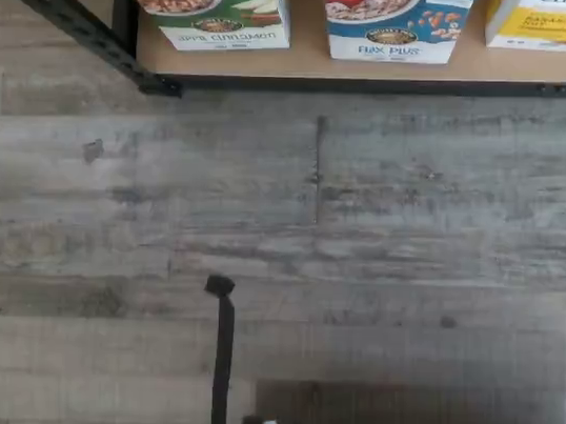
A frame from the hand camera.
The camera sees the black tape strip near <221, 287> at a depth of 76.1 cm.
